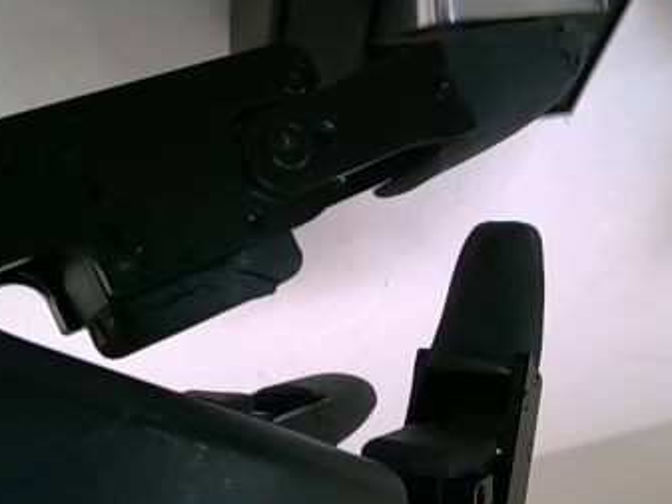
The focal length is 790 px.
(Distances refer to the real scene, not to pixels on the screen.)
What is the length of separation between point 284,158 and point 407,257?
26.0 cm

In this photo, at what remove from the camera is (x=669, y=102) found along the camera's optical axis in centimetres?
30.7

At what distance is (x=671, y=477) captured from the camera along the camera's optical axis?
0.881 m

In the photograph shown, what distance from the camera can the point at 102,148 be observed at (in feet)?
0.266

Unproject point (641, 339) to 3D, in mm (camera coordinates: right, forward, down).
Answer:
(218, 553, 63)

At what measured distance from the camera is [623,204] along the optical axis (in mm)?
368

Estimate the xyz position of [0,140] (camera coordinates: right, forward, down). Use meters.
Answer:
(-0.032, 0.076, -0.011)

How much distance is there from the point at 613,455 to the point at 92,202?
886mm

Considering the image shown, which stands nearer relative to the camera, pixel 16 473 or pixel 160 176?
pixel 16 473

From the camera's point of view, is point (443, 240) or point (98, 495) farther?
point (443, 240)

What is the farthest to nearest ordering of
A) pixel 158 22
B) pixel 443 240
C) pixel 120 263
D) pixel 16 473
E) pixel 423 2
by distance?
pixel 443 240 → pixel 158 22 → pixel 423 2 → pixel 120 263 → pixel 16 473

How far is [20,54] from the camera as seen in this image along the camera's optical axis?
20.1cm

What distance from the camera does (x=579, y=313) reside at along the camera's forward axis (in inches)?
18.68

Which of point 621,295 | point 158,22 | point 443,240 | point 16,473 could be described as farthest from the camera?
point 621,295

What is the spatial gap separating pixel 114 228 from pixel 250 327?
0.936 ft

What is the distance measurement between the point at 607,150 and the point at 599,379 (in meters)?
0.332

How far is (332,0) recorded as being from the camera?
0.163m

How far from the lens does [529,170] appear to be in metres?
0.317

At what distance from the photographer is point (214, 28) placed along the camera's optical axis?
0.211 meters

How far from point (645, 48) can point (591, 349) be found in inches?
12.06

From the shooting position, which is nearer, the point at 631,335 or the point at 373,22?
the point at 373,22

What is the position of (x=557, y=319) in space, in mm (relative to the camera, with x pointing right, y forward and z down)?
(134, 471, 41)
